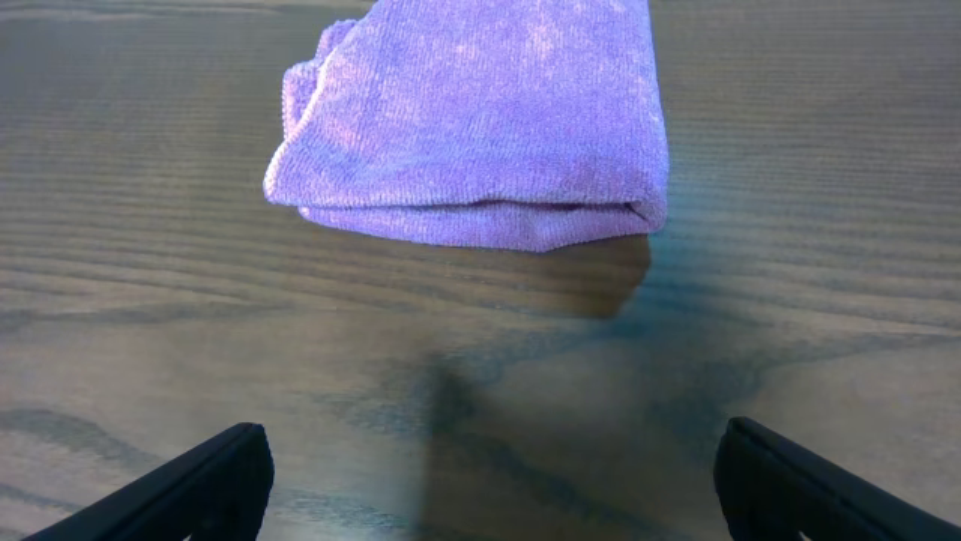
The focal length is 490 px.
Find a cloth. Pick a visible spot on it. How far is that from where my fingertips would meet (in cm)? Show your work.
Where the fingertips would meet: at (479, 444), depth ≈ 9.5 cm
Cloth: at (475, 137), depth ≈ 18.2 cm
Forward = object depth − fingertip depth = 18.2 − 9.5 = 8.7 cm
Right of the fingertips ≈ -0.2 cm
Down from the fingertips ≈ -8.4 cm
Straight-line distance = √(forward² + right² + down²) = √(8.7² + (-0.2)² + (-8.4)²) = 12.1 cm
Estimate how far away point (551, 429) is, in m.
0.168
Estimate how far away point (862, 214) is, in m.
0.190
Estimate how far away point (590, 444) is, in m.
0.165
